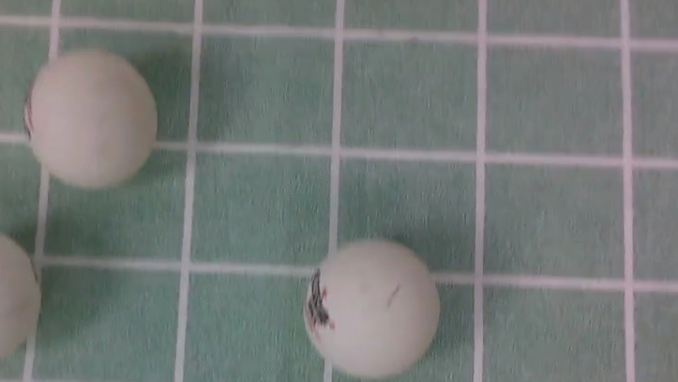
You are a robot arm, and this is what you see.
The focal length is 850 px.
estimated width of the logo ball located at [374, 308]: 4.0 centimetres
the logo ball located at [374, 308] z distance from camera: 24.3 centimetres
